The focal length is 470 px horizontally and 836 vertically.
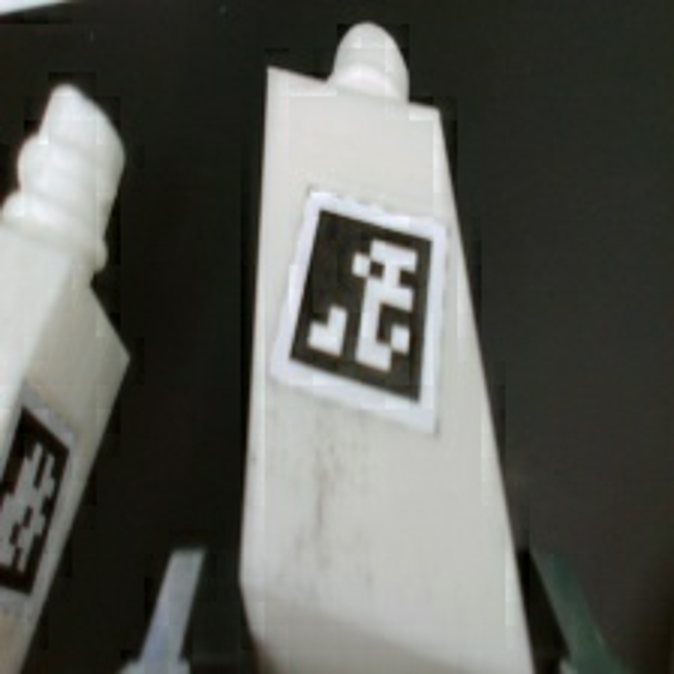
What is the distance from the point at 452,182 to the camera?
0.177 m

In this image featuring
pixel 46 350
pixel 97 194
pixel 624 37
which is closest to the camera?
pixel 46 350

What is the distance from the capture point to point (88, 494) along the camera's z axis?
0.124m

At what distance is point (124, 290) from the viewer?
147 millimetres

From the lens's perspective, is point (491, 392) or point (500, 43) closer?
point (491, 392)

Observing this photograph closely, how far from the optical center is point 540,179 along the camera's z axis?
0.182 meters

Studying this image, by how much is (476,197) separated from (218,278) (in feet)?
0.309

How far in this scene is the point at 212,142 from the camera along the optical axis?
17.3 cm

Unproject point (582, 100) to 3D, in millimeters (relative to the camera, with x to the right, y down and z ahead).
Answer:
(101, -55, 201)

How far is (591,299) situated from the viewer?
6.40 inches

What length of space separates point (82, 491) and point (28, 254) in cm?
3.8

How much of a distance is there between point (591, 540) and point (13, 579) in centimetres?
14.2

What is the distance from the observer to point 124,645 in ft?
0.369

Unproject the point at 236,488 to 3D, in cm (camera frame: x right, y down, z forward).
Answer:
(-2.8, 2.4, 12.8)

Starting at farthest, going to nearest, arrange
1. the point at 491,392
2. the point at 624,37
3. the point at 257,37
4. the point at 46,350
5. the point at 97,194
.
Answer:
1. the point at 624,37
2. the point at 257,37
3. the point at 491,392
4. the point at 97,194
5. the point at 46,350

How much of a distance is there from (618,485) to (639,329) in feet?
0.126

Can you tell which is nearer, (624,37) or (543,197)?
(543,197)

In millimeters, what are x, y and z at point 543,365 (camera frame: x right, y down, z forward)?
(64, 6, 151)

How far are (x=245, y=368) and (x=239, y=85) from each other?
0.075m

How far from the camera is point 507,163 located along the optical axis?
0.183 metres

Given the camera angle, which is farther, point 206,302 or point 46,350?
point 206,302

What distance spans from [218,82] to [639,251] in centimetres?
16.1

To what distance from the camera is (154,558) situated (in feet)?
0.394
